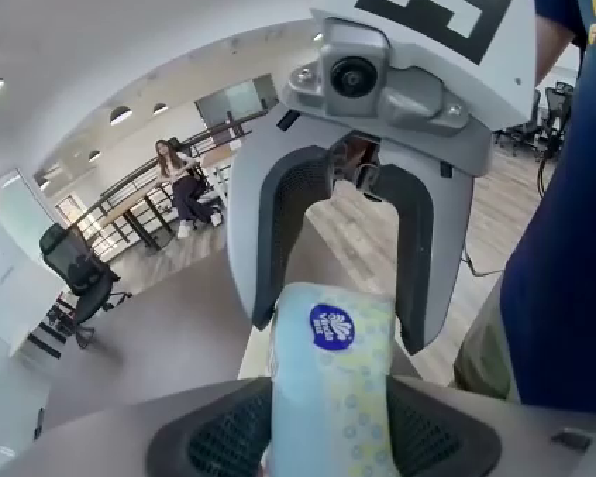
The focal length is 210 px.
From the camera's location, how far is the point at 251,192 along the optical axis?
0.10m

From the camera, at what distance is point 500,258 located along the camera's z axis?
1.11 metres

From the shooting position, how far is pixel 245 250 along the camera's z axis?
10.3 cm

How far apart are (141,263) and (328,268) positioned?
126.45 inches

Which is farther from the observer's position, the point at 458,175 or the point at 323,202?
the point at 323,202

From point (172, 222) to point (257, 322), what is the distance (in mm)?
3827

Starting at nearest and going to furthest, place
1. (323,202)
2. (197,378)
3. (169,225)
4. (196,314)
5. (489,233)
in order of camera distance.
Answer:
(197,378), (196,314), (489,233), (323,202), (169,225)

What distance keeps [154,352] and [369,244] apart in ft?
4.97

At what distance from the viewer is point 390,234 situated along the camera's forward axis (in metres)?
1.63

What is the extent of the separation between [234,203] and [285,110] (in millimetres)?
53

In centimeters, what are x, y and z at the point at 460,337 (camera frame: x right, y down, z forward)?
(86.1, 50.6, 84.8)

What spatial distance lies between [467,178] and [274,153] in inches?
3.80

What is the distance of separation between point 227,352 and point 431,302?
430mm

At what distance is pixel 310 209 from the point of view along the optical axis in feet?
7.56

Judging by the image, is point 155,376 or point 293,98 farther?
point 155,376

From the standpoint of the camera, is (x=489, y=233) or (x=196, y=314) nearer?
(x=196, y=314)

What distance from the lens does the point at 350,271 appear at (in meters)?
1.46

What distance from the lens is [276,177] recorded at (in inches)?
4.08

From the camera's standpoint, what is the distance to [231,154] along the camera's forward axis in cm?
222.0

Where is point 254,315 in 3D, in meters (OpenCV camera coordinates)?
(-0.024, 0.040, 0.106)

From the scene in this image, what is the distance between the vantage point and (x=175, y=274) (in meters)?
0.70

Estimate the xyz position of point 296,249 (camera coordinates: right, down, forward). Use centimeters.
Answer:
(-0.4, 2.8, 58.0)

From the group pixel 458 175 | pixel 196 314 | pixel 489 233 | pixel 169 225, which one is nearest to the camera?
pixel 458 175
